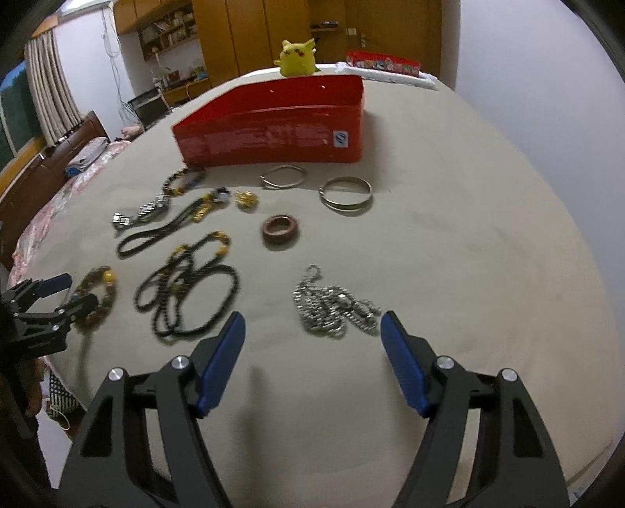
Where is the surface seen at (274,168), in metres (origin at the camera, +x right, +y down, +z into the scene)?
(-0.044, -0.099, 0.256)

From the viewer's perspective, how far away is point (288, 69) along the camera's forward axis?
2.098 feet

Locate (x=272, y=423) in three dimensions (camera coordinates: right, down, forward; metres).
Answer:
(-0.022, 0.090, 0.105)

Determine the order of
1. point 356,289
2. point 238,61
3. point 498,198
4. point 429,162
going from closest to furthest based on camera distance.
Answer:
point 356,289, point 498,198, point 429,162, point 238,61

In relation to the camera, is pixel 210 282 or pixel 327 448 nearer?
pixel 327 448

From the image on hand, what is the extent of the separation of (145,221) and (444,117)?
1.763 ft

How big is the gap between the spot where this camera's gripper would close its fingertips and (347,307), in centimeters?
2.5

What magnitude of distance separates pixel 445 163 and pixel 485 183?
57mm

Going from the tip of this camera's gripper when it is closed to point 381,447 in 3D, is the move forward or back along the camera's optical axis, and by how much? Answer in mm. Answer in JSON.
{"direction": "back", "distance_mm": 38}

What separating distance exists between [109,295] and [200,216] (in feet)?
0.396

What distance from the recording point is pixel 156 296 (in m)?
0.161

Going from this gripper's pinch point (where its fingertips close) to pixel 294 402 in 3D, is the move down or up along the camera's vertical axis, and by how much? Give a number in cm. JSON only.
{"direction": "down", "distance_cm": 4.2}

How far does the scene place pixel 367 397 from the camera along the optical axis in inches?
4.36

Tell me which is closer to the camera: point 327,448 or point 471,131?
point 327,448

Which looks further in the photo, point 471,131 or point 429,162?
point 471,131

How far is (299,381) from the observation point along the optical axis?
0.392 feet

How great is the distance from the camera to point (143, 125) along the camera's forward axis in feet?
6.138

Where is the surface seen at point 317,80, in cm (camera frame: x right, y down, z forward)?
(0.8, -32.3, 35.6)

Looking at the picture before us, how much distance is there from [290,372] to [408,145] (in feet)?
0.984

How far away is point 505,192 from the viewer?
0.211 m

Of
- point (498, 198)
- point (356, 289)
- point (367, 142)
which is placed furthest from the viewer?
point (367, 142)

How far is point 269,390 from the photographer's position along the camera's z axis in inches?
4.62

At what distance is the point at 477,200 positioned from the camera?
203 mm

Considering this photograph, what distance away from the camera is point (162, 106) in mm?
1731

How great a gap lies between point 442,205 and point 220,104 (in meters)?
0.392

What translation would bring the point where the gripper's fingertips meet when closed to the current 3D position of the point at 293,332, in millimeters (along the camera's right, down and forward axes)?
(-13, 9, 10)

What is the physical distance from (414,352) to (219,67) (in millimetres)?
2723
